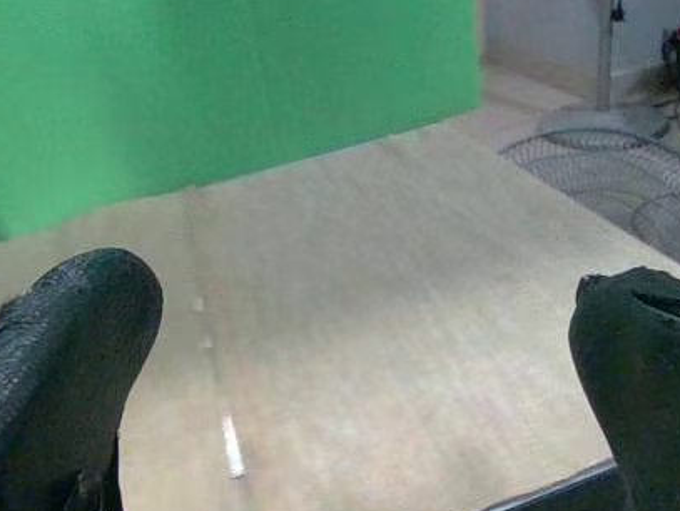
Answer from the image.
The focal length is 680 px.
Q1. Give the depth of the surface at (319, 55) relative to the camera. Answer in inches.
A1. 19.7 inches

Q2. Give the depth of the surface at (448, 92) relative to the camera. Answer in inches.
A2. 21.4 inches

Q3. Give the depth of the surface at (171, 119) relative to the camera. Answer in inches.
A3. 19.2 inches

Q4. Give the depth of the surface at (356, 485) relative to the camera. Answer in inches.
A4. 10.0 inches

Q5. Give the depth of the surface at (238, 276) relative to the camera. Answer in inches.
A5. 15.7 inches

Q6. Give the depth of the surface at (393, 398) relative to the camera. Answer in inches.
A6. 11.4 inches

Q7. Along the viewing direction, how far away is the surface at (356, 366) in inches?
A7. 12.2 inches

